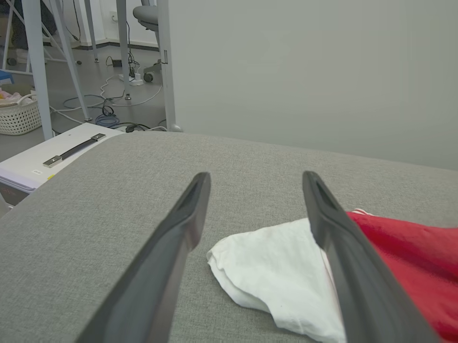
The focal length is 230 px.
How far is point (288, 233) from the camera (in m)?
0.230
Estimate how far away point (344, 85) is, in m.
0.585
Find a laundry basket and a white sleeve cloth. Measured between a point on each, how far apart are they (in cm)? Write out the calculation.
Laundry basket: at (14, 119), depth ~ 96.3 cm
White sleeve cloth: at (268, 263), depth ~ 21.7 cm
Offset across the image ~ 105.6 cm
Depth offset = 96.3 - 21.7 = 74.6 cm
Total distance = sqrt(offset across the image**2 + depth offset**2) = sqrt(105.6**2 + 74.6**2) = 129.3 cm
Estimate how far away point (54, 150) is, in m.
0.673
